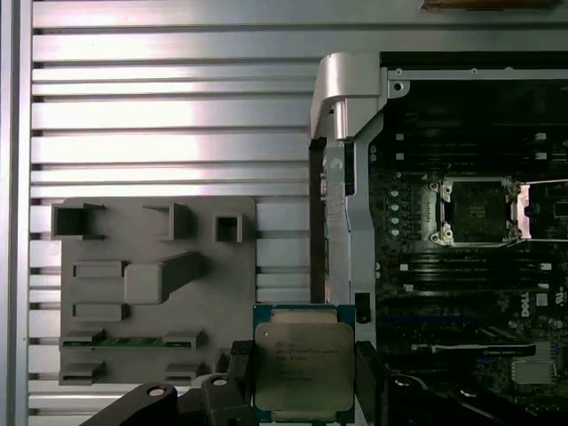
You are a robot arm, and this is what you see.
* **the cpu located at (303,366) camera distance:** 14.9 centimeters.
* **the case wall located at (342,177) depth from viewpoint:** 24.4 centimeters.
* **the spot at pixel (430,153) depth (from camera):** 37.6 centimeters.
